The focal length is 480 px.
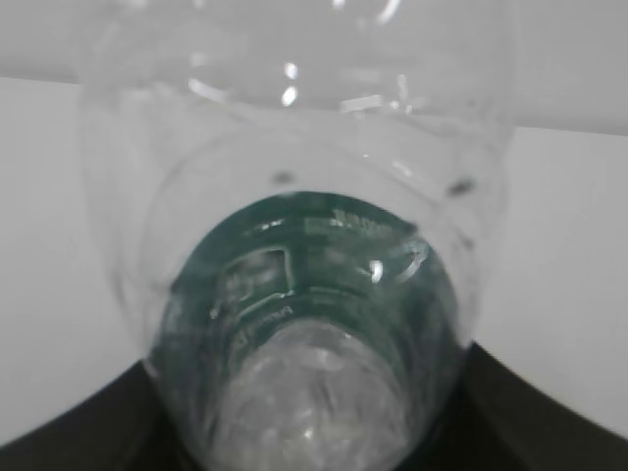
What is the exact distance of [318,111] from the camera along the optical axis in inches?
14.02

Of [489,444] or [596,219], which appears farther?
[596,219]

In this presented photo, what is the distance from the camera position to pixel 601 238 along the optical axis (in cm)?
24.1

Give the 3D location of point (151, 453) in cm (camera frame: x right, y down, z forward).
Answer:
(-2.3, 3.3, 6.8)

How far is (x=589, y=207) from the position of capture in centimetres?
26.3

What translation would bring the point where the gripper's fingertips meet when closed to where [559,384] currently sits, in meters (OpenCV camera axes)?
(0.086, 0.033, 0.049)

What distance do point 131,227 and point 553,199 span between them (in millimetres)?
222

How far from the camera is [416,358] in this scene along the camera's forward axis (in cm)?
10.7

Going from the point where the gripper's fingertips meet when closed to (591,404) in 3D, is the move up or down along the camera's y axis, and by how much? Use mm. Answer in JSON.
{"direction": "down", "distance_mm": 38}

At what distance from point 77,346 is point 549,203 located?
236 millimetres

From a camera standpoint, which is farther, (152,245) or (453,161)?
(453,161)

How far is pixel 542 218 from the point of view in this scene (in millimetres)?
252

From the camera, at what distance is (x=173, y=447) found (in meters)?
0.080

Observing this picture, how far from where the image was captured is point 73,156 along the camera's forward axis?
10.56 inches

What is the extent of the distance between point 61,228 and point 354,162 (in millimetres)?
167

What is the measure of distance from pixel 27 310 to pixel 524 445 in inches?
7.00

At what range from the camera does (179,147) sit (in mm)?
294

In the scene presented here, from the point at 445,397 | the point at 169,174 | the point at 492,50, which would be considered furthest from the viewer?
the point at 492,50

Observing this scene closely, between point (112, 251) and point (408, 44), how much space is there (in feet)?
0.785

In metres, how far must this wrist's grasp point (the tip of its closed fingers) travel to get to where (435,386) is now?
0.036

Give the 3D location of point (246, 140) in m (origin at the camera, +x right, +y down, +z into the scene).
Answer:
(-0.046, -0.051, 0.317)

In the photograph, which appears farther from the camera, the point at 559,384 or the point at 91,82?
the point at 91,82

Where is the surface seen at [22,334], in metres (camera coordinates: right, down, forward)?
(-0.104, 0.041, 0.171)

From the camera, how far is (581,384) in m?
0.170

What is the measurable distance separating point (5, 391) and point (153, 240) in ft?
0.280

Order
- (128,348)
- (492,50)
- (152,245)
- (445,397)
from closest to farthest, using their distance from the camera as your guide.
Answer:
(445,397), (128,348), (152,245), (492,50)

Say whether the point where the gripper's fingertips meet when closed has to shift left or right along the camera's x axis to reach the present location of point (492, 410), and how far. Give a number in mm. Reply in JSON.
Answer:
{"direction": "right", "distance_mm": 27}
